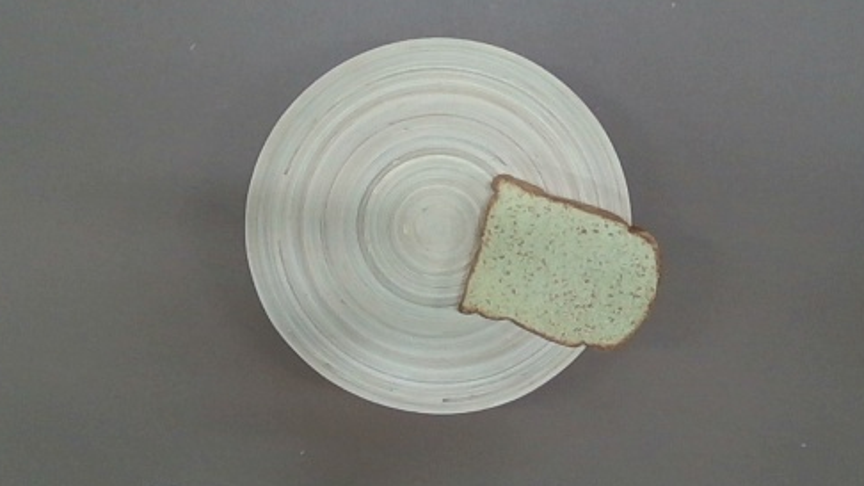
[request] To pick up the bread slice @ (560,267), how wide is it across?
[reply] To fit around the bread slice @ (560,267), the fingers should spread 13.8 centimeters.
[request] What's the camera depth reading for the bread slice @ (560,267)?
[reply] Relative to the camera, the bread slice @ (560,267) sits at a depth of 53.5 centimeters.
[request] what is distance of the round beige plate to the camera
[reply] The round beige plate lies at roughly 54.9 centimeters from the camera.
